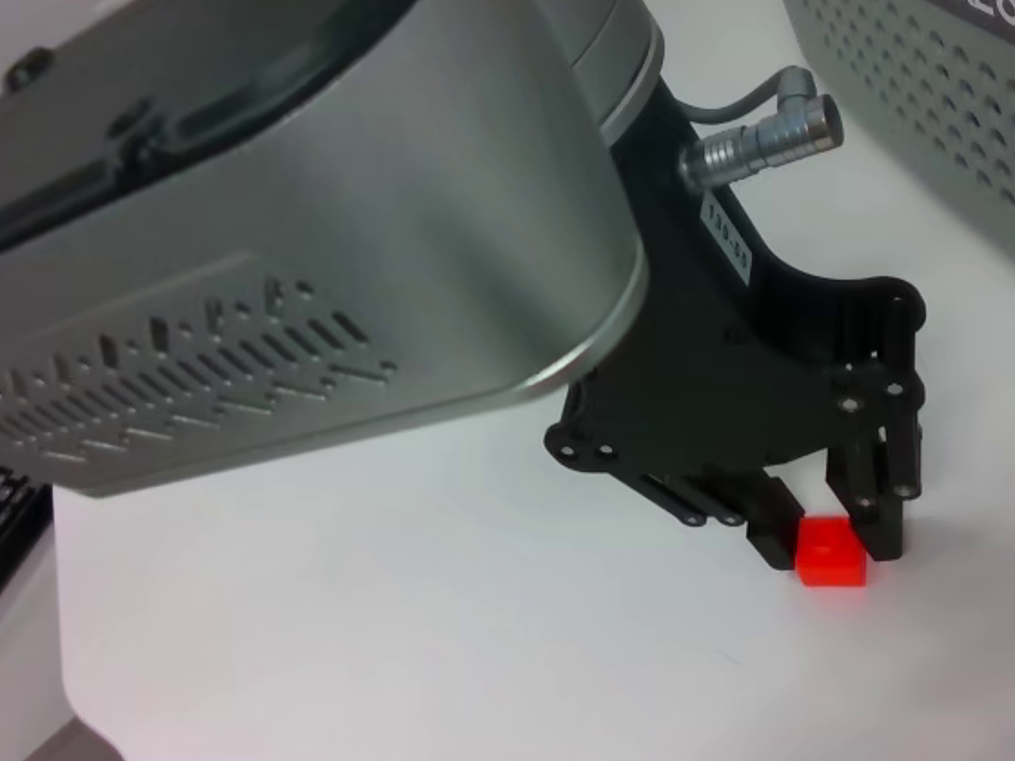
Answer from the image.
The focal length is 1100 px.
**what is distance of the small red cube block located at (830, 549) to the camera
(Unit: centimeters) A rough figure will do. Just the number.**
28

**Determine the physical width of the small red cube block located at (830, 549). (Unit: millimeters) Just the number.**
16

